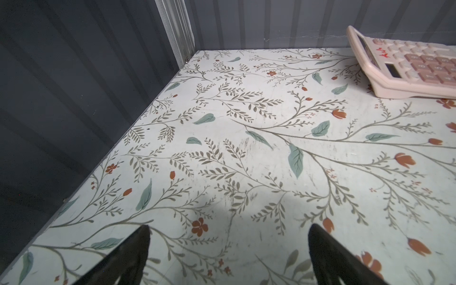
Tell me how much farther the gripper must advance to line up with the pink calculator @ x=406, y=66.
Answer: Around 0.151 m to go.
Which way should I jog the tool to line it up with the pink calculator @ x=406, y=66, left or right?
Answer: Easy: right.
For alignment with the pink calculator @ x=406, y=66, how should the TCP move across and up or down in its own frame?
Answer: You'd move 0.223 m to the right and 0.077 m up.
